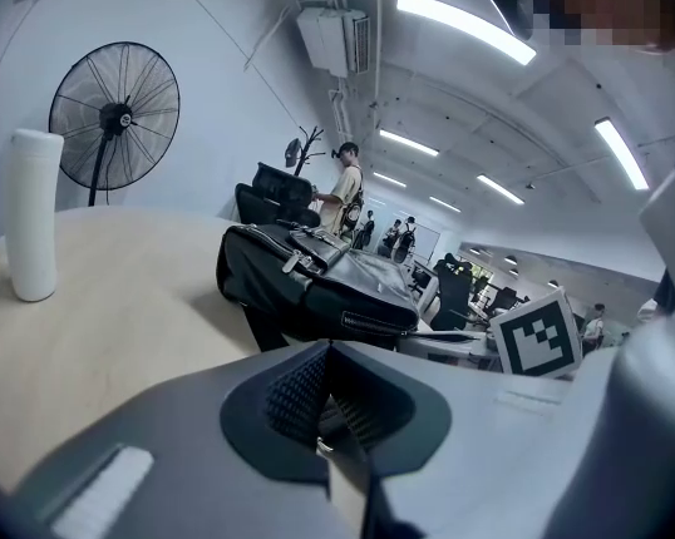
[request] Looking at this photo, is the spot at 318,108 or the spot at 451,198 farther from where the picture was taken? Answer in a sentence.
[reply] Between the spot at 318,108 and the spot at 451,198, the greater distance from the camera belongs to the spot at 451,198.
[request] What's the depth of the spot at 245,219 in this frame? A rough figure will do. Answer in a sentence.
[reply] The camera sees the spot at 245,219 at a depth of 1.0 meters.
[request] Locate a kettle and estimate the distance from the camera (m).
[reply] I can't see the kettle here.
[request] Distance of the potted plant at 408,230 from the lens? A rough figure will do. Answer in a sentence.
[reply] I don't see the potted plant anywhere in the frame.
